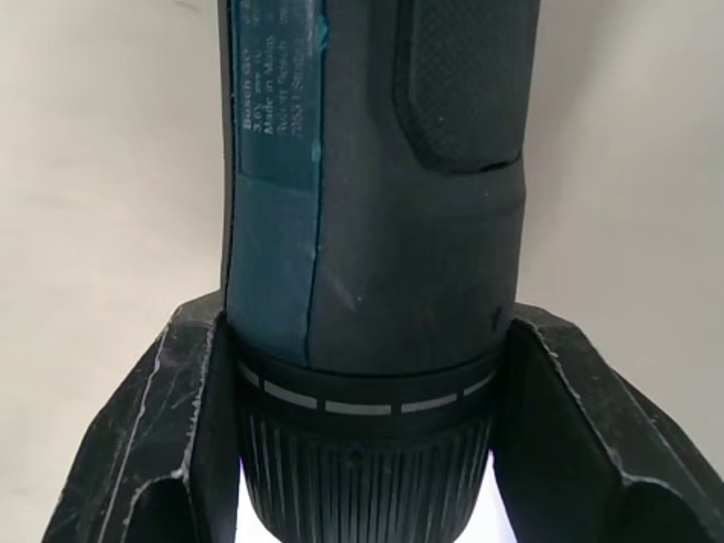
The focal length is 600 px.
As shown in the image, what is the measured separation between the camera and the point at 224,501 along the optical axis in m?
0.070

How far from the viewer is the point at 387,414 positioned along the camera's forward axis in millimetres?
74

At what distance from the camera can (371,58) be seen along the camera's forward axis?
60mm

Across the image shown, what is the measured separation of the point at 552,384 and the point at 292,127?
0.042m

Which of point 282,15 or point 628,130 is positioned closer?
point 282,15

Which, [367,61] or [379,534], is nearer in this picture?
[367,61]

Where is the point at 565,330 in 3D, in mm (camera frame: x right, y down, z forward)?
(26, 8, 79)

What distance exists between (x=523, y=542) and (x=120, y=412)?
0.176 feet

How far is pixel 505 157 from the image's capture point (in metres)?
0.070

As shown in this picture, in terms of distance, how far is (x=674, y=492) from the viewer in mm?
61

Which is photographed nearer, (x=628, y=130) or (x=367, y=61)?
(x=367, y=61)

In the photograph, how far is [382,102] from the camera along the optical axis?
0.062m

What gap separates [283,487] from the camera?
83 millimetres

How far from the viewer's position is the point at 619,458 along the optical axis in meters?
0.064

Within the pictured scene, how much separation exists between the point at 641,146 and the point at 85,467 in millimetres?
94

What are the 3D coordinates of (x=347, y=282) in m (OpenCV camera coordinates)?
(-0.002, 0.001, 0.067)

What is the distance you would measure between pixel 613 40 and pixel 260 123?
6.3 centimetres

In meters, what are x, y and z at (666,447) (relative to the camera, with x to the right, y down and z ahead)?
(0.032, 0.018, 0.065)

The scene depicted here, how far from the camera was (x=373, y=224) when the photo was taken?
0.214ft
